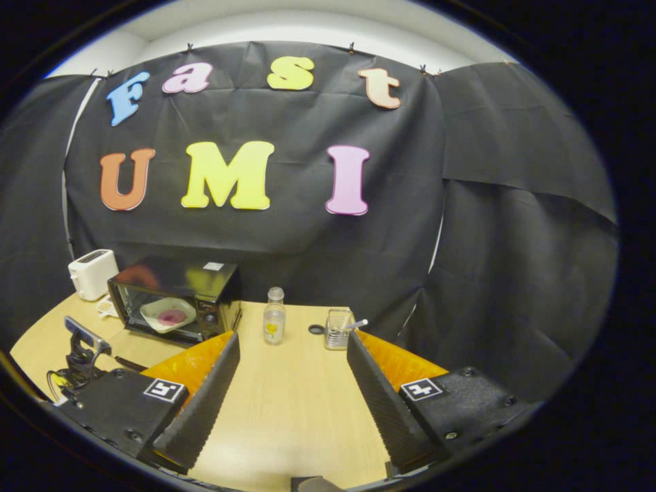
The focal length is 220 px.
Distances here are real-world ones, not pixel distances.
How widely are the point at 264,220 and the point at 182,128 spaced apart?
1.888 feet

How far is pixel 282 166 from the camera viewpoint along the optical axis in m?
0.751

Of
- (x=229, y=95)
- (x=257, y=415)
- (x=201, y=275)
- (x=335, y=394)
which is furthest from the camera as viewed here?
(x=229, y=95)

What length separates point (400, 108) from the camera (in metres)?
0.759

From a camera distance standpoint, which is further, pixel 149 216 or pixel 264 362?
pixel 149 216

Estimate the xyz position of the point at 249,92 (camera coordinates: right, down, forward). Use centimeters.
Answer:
(-27.8, -71.9, 63.7)

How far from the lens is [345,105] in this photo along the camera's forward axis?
72.0 cm

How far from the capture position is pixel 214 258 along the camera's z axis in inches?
30.40

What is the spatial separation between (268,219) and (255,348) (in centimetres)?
51.2

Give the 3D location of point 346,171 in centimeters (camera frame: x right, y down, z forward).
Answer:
(8.0, -31.8, 79.1)

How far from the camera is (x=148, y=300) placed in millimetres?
485

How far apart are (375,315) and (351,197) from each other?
0.611 m

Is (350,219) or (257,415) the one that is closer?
(257,415)

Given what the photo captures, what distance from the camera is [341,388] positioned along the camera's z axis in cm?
40.4

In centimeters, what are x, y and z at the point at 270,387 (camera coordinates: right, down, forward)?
(-10.9, 35.4, 37.3)

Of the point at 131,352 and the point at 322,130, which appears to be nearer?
the point at 131,352

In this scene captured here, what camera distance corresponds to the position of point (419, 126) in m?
0.791

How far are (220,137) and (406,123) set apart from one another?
2.554 feet

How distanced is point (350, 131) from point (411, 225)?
0.500 meters

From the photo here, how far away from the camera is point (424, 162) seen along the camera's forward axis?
2.714 feet

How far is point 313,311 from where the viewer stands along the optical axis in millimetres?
727

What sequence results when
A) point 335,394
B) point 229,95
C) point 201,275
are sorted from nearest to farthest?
point 335,394 → point 201,275 → point 229,95

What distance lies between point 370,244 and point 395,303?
14.28 inches
